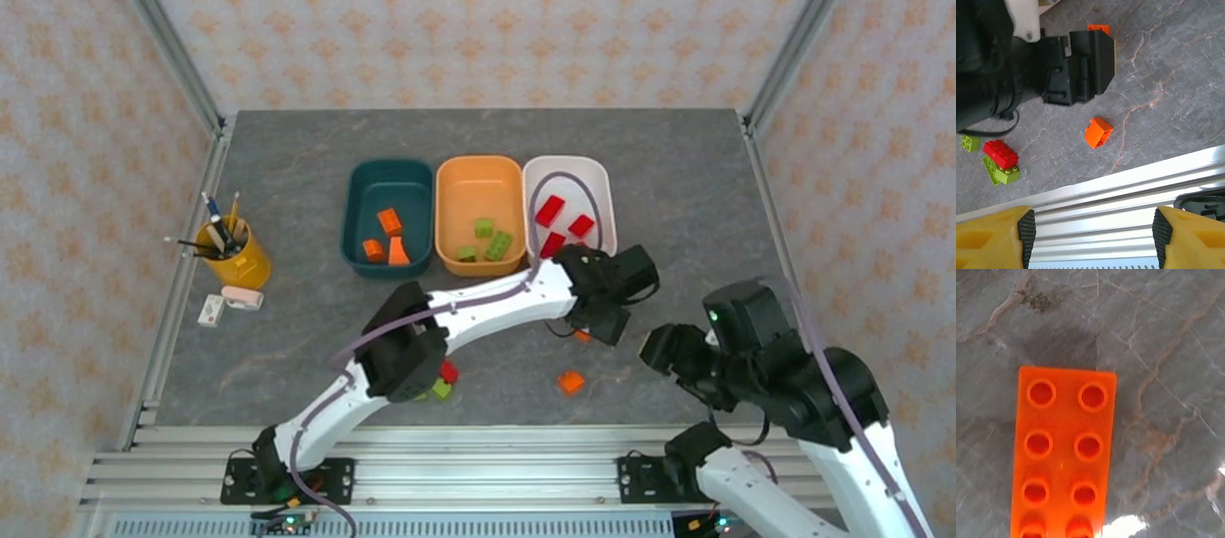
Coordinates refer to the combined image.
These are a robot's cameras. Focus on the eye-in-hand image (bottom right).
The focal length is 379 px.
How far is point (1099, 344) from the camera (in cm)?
12.9
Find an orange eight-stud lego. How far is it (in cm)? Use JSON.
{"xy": [1063, 461], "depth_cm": 12.3}
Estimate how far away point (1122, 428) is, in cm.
13.3
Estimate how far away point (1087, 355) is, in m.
0.129
